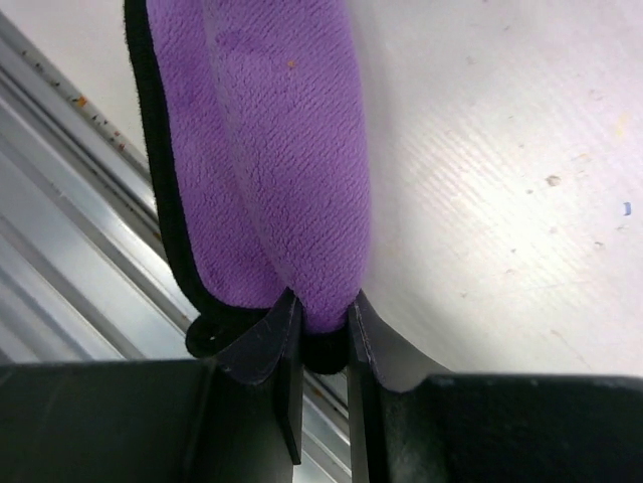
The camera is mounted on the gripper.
The surface at (611, 345) has a depth from the camera of 159 mm.
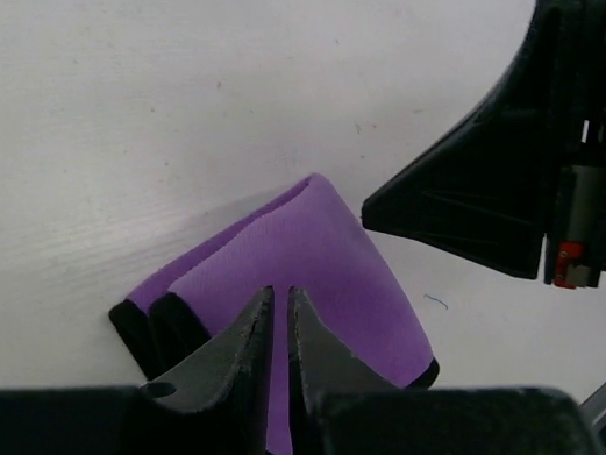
The surface at (594, 170) has a depth from the camera of 142 mm.
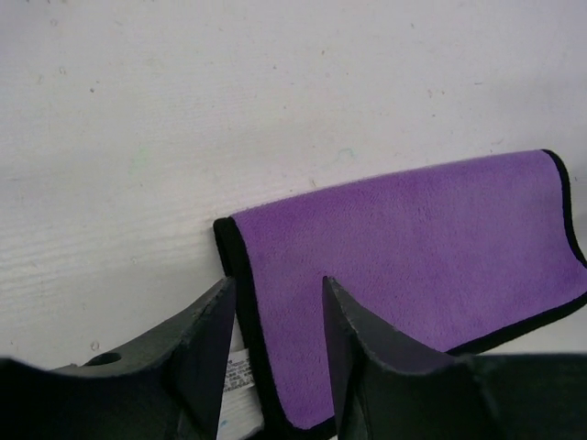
The surface at (324, 181) has a depth from the camera of 250 mm.
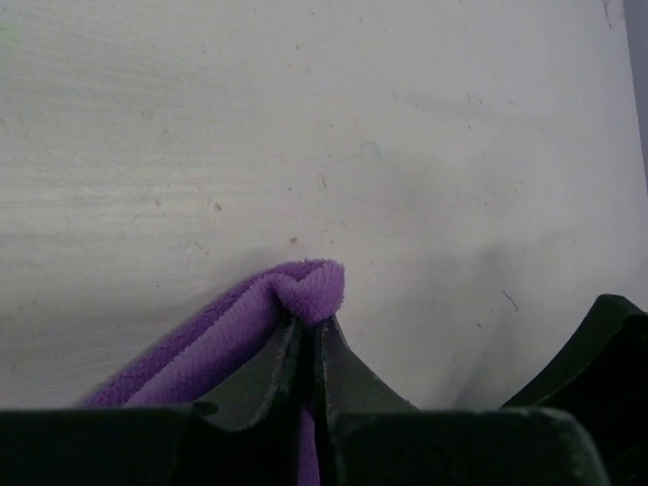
The surface at (196, 105) has a depth from the camera of 146 mm.
